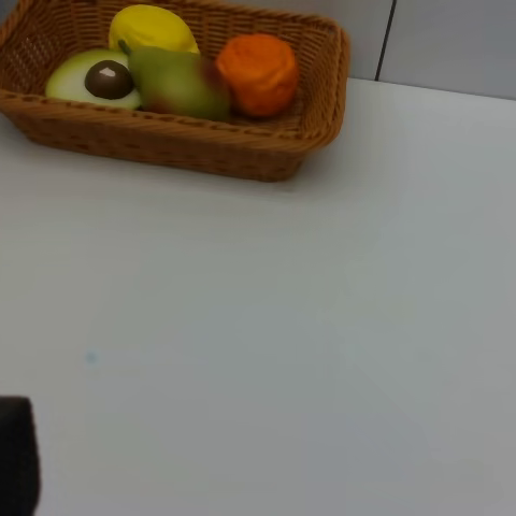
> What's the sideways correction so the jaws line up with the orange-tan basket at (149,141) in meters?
0.103 m to the left.
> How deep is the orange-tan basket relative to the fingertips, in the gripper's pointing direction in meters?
About 0.413 m.
